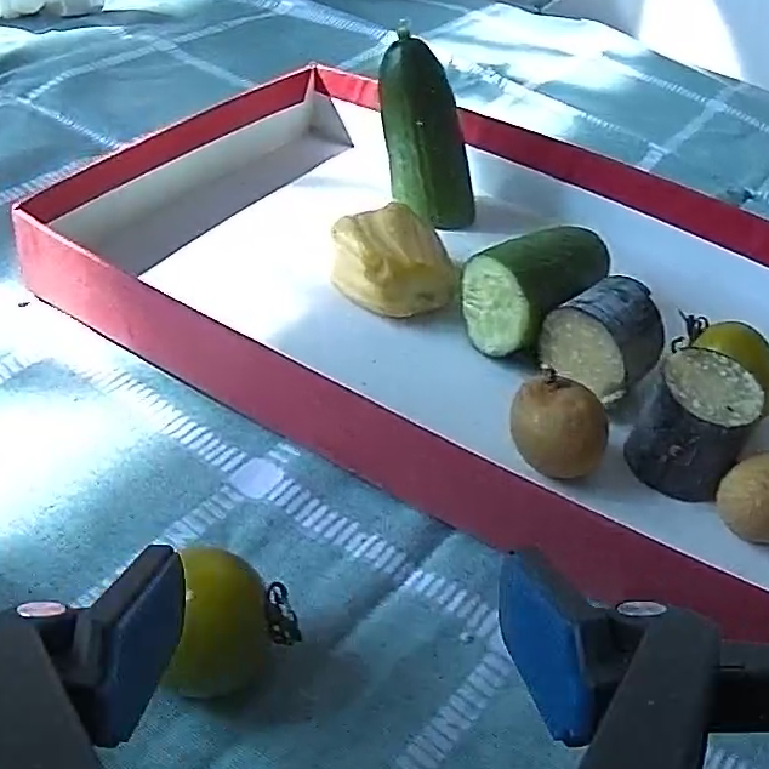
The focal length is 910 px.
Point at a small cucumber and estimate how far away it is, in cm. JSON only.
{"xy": [517, 282], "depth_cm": 28.6}
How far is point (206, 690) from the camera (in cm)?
19.0
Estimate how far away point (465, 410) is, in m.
0.28
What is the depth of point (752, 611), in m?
0.20
